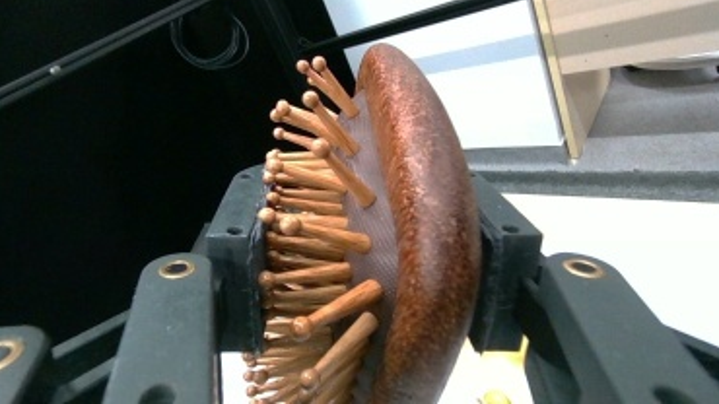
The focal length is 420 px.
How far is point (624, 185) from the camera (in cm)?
127.3
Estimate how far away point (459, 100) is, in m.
1.546
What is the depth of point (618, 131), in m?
1.473
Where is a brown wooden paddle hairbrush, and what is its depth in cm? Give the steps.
Position in the image: (370, 280)
Edges: (259, 217), (479, 238)
Size in pixels = √((479 - 259)² + (238 - 217)²) = 221 px
Actual size ≈ 4.2 cm
Distance = focal length × actual size / size in pixels = 420 × 4.2 / 221 = 8.0 cm
